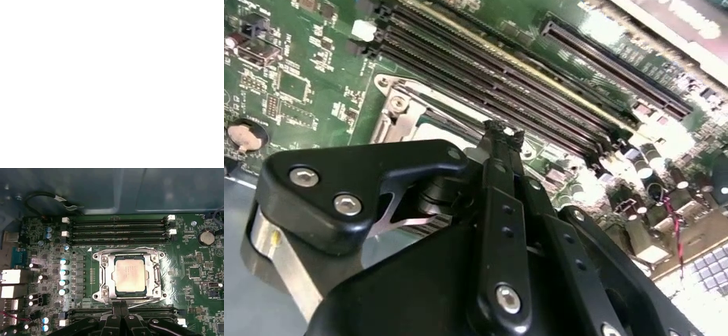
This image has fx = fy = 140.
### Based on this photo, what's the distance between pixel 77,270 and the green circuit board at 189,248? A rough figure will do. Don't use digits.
Sixteen centimetres

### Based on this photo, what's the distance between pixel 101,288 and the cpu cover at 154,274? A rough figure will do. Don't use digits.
Seven centimetres

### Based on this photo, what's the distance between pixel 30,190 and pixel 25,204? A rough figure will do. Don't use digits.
Two centimetres

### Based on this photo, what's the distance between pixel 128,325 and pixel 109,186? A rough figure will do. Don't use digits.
Fourteen centimetres

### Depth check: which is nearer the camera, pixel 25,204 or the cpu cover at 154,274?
Pixel 25,204

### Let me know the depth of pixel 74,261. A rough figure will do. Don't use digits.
Twenty centimetres

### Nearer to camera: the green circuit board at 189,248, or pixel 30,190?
Pixel 30,190

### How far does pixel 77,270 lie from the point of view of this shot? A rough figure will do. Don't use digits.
Nineteen centimetres

